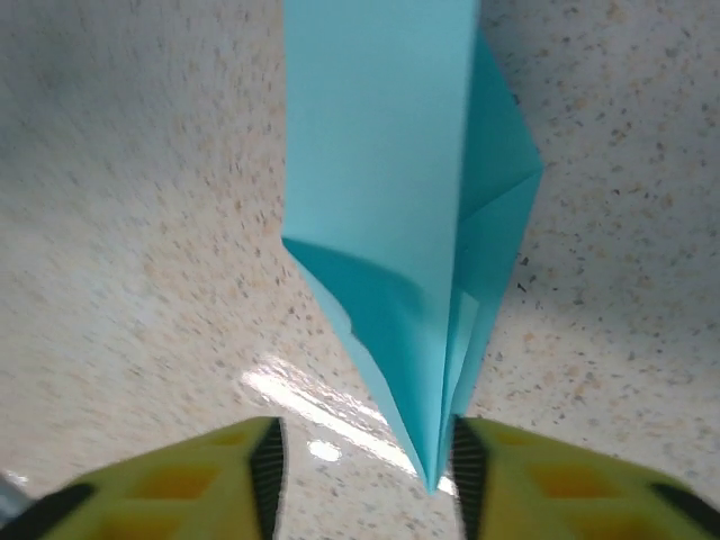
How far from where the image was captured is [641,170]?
15.7 centimetres

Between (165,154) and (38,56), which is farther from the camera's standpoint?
(38,56)

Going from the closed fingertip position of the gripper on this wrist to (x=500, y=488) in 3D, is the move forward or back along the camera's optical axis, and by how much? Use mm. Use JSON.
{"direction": "back", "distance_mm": 30}

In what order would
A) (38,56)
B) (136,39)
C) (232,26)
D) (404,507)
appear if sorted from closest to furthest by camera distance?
(404,507), (232,26), (136,39), (38,56)

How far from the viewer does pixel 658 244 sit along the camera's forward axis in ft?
0.511

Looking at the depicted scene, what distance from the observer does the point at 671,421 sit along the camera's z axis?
0.155 meters

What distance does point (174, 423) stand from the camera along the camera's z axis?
0.753ft

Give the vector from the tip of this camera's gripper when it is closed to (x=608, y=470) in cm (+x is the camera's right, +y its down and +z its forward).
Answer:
(3.6, -0.5, -2.8)

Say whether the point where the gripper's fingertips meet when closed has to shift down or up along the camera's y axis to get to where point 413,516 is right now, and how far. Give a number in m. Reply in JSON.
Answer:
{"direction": "down", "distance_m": 0.069}

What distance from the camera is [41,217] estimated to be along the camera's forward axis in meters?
0.262

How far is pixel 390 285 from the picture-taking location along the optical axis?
0.584ft

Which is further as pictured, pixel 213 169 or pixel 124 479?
pixel 213 169

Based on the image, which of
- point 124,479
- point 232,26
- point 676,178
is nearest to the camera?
point 124,479

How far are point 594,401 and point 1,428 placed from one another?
1.107ft

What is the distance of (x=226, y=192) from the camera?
21.7 centimetres

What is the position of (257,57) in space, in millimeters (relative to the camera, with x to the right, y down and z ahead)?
(-50, -104, 210)

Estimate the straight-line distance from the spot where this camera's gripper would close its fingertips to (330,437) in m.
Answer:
0.115

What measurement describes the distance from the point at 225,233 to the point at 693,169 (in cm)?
19.5

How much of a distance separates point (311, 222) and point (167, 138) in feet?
0.318

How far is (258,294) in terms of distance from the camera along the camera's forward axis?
21.1 cm

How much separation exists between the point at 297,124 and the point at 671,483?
0.584 ft

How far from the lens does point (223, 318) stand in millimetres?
218

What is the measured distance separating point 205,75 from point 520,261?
177mm

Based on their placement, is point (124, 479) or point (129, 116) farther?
point (129, 116)

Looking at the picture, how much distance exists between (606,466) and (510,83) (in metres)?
0.149

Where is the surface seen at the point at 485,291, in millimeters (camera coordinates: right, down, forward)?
(48, 7, 172)

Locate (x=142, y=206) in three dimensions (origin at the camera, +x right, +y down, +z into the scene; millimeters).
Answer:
(-118, -37, 235)
